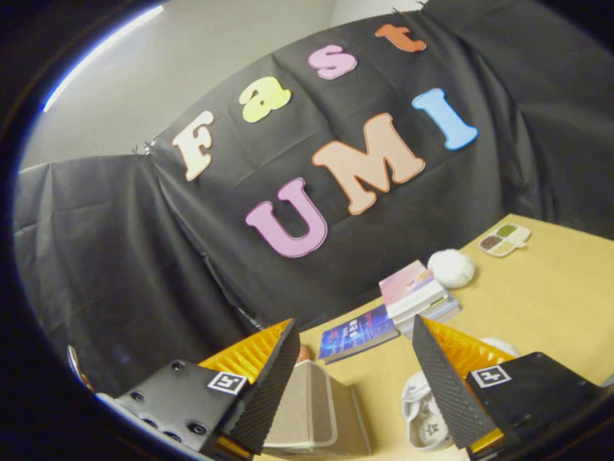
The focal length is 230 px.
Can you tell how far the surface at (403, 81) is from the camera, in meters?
Approximately 0.709 meters.
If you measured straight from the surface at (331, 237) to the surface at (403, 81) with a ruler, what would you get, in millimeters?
Approximately 822 millimeters.
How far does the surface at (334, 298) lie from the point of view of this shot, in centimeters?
Approximately 98.2 centimeters.
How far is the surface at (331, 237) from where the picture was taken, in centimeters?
Approximately 92.8 centimeters.
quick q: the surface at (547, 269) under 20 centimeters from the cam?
No.
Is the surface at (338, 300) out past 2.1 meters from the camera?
No.
